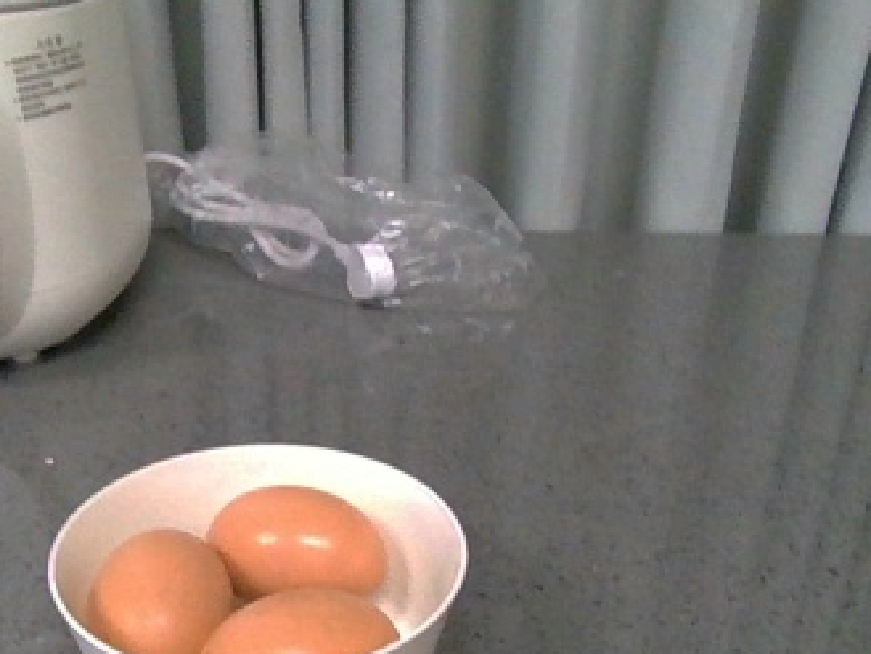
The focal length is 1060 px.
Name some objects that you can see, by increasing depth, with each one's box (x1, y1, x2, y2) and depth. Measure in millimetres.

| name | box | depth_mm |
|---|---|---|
| brown egg | [206, 485, 387, 598] | 326 |
| white power cable | [146, 151, 397, 302] | 642 |
| clear plastic bag | [146, 135, 537, 312] | 648 |

